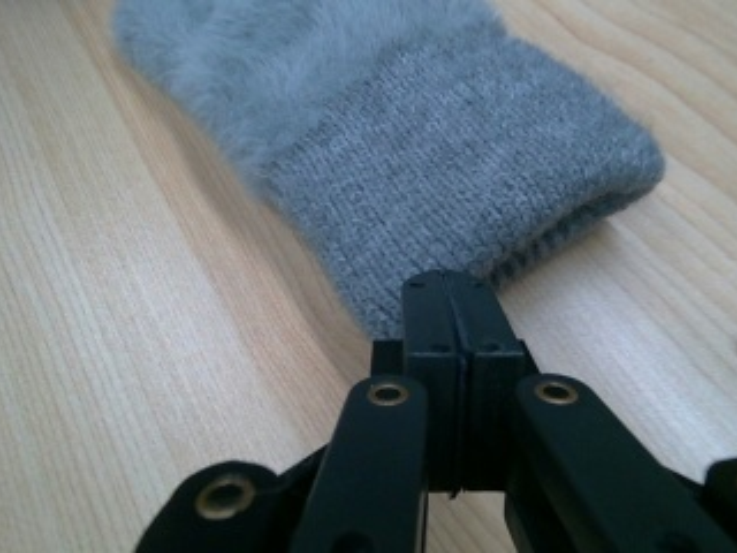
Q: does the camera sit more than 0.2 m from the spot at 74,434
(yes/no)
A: no
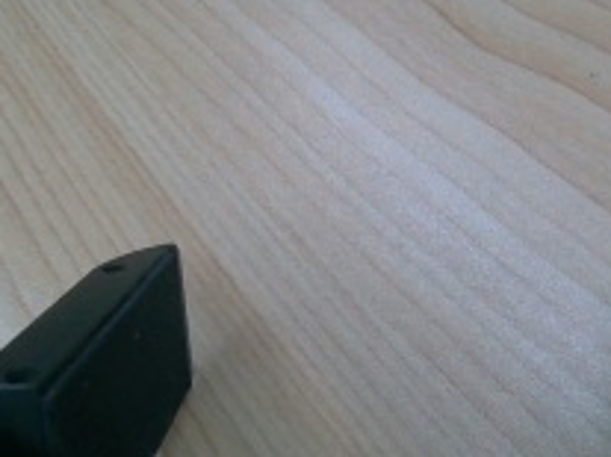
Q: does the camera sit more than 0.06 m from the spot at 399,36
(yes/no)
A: yes
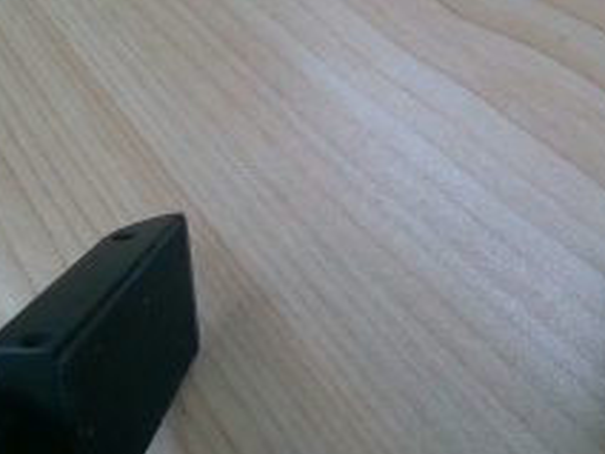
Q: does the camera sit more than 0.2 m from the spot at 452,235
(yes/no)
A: no
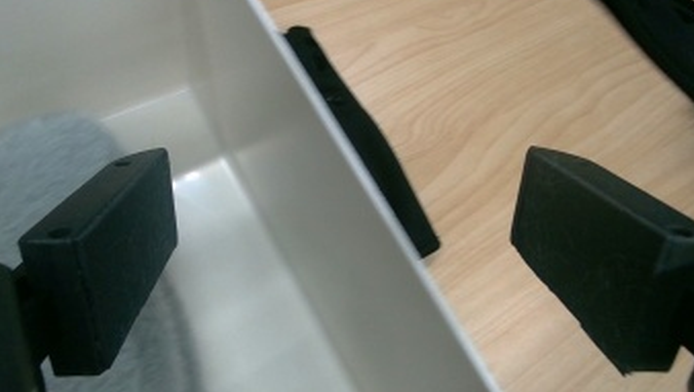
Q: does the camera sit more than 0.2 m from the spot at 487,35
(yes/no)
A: yes
